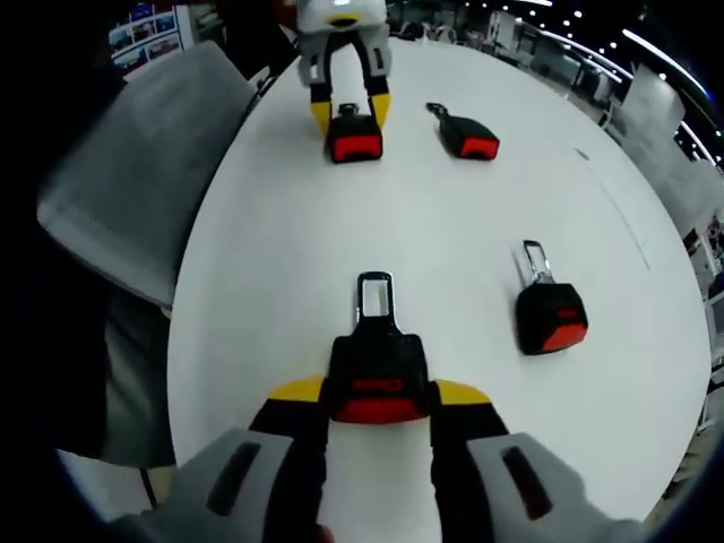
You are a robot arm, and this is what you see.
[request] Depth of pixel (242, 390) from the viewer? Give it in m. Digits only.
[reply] 0.124
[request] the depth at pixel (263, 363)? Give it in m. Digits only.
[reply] 0.132
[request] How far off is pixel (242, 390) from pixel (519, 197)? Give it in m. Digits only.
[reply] 0.289
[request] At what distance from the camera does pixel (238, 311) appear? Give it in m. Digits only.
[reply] 0.147
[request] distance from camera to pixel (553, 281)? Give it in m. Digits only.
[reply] 0.152
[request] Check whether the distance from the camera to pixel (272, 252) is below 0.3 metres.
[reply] Yes.
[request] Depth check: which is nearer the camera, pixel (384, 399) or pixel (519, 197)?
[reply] pixel (384, 399)
